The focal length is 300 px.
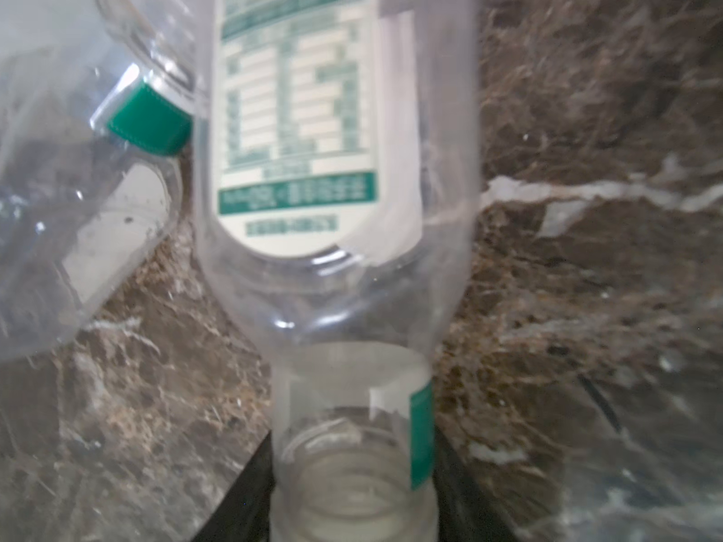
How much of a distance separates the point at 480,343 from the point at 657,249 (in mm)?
50

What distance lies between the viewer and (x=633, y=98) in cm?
8.2

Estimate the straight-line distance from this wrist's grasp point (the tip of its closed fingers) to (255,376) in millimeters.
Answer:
49

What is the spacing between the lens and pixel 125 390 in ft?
0.481

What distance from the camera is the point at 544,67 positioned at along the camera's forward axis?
3.47 inches

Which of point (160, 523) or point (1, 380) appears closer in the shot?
point (160, 523)

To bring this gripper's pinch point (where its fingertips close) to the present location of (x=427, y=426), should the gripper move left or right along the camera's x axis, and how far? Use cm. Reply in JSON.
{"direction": "right", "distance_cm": 1.9}

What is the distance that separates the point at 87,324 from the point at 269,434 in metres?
0.138

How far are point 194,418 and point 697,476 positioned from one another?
167 mm

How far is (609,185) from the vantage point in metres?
0.084

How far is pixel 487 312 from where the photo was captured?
94 millimetres

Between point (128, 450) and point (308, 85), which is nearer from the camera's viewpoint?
point (308, 85)

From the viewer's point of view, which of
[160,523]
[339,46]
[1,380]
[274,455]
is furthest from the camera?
[1,380]

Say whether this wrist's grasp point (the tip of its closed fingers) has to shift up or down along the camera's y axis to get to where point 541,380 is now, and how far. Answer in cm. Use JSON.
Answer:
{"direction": "up", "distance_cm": 2.0}

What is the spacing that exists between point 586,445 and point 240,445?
0.120 m

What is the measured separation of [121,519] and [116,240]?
13.4 centimetres

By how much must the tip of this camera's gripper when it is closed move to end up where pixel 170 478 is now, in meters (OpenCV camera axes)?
(-0.084, 0.039, 0.043)

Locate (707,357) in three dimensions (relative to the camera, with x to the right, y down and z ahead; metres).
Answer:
(0.086, 0.020, 0.078)

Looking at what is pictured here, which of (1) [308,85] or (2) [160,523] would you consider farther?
(2) [160,523]

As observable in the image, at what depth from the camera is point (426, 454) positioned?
0.072 m

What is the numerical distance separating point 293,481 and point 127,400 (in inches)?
5.02

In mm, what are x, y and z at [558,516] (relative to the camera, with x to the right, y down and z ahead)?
(56, 65, 88)

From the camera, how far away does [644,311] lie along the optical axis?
0.081 meters

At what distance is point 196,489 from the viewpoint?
132 millimetres

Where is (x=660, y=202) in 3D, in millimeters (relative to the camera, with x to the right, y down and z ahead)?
(77, -17, 80)

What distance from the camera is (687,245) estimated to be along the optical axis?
0.258ft

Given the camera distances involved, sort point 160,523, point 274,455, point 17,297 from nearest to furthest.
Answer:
point 274,455 → point 17,297 → point 160,523
